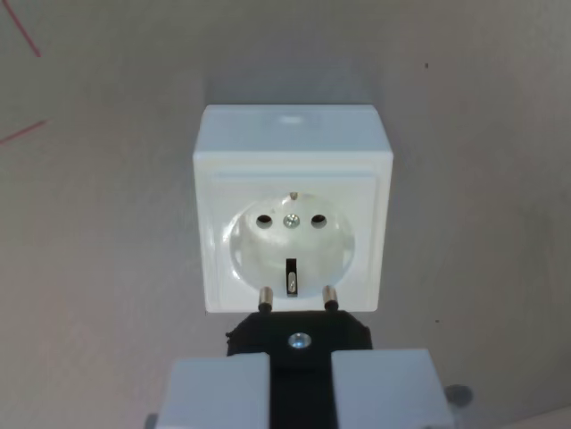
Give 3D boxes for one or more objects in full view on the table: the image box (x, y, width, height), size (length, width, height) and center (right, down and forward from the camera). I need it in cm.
1. white power socket: [194, 105, 199, 207], [5.9, 5.9, 5.2], [0.2, -0.5, 19.3] cm

